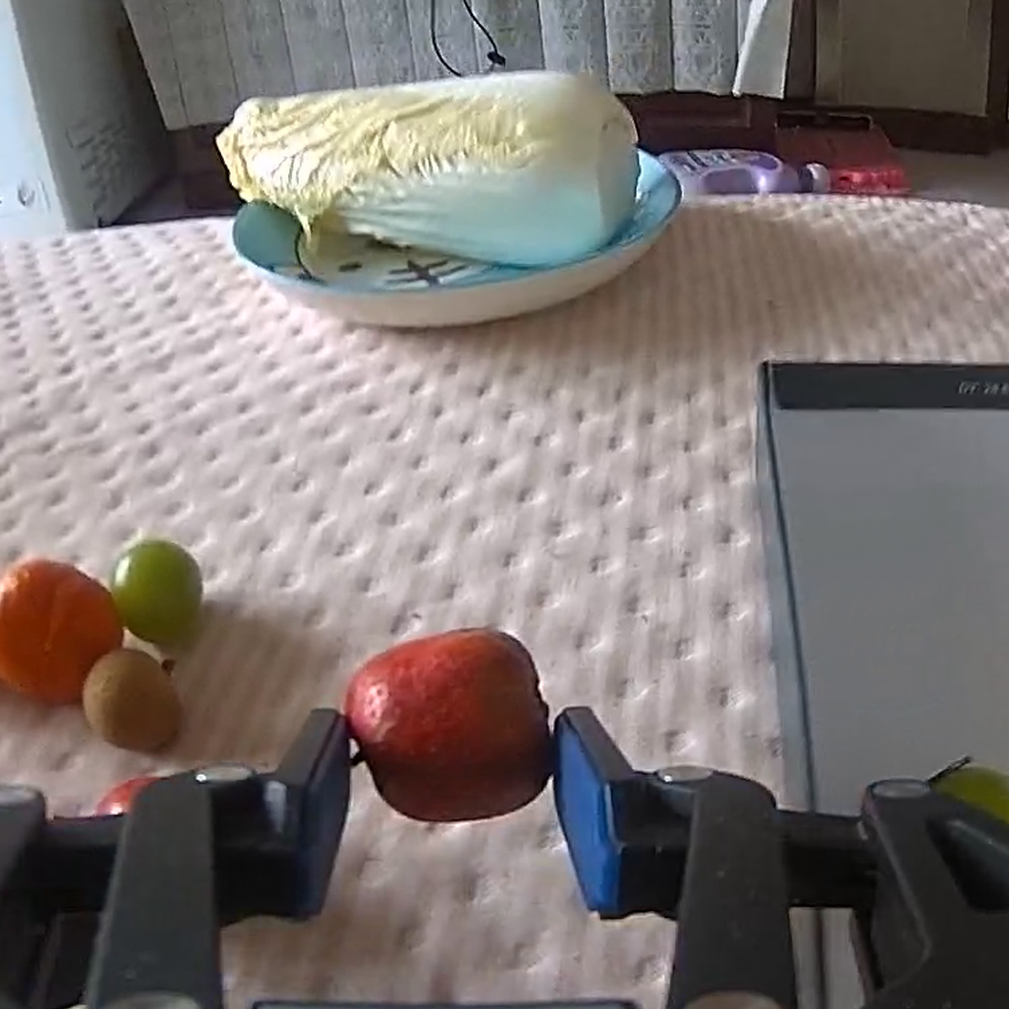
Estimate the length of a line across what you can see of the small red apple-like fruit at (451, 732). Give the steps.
Actual size ~ 2.7 cm
Edges: (425, 637), (477, 821)
Size in pixels = sqrt((477 - 425)**2 + (821 - 637)**2) = 191 px
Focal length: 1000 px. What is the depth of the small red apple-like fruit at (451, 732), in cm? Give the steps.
Depth = focal length * actual size / size in pixels = 1000 * 2.7 / 191 = 14.1 cm
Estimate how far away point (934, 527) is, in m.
0.262
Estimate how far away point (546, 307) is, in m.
0.390
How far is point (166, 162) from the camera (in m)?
2.072
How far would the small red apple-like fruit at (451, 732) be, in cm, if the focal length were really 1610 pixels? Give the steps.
Depth = focal length * actual size / size in pixels = 1610 * 2.7 / 191 = 22.8 cm
